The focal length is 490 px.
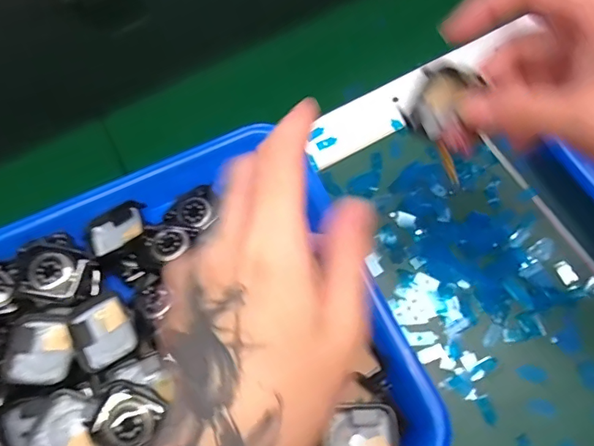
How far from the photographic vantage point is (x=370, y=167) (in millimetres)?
367

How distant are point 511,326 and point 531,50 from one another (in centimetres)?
16.9

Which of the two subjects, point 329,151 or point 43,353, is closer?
point 43,353

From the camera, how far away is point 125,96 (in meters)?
1.03

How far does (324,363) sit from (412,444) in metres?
0.12

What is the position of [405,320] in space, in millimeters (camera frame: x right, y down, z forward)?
(71, 64, 319)

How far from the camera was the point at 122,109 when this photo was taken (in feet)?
3.39

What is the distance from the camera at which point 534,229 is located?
1.108ft

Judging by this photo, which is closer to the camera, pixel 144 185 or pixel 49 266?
pixel 49 266

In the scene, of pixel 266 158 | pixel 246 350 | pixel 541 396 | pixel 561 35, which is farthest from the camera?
pixel 541 396

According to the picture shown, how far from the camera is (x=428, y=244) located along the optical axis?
0.34 meters

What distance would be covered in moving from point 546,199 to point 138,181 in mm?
292

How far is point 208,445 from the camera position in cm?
16.8

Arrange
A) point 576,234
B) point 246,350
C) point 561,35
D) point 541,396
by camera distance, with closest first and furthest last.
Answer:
point 246,350 → point 561,35 → point 541,396 → point 576,234

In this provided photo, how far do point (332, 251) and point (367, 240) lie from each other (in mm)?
21

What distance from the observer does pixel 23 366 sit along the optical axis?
0.29 metres

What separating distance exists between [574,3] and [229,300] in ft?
0.66

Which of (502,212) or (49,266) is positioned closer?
(49,266)

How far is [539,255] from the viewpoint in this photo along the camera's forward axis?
0.33 meters

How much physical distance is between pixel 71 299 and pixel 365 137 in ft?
0.76

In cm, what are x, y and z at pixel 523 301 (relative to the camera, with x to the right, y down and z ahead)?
(14.9, 5.2, 31.9)

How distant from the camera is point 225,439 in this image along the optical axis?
0.547 feet

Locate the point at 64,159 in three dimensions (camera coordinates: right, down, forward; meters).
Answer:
(-0.486, -0.133, 1.018)
